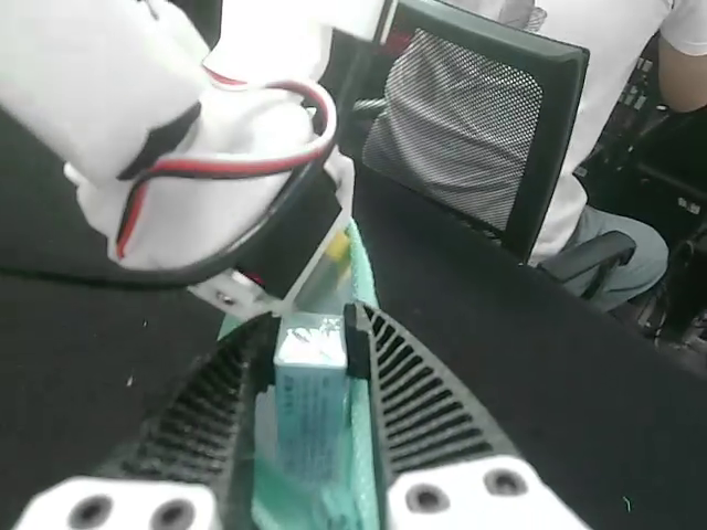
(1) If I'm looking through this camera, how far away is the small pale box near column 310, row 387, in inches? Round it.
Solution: 5 inches
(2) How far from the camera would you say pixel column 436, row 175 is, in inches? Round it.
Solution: 22 inches
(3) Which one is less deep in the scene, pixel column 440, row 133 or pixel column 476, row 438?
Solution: pixel column 476, row 438
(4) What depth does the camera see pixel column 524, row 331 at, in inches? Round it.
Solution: 16 inches
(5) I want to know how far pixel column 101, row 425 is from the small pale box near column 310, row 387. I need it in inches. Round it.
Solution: 9 inches
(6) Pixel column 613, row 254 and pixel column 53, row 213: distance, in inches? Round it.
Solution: 24 inches
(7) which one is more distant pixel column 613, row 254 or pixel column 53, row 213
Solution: pixel column 613, row 254
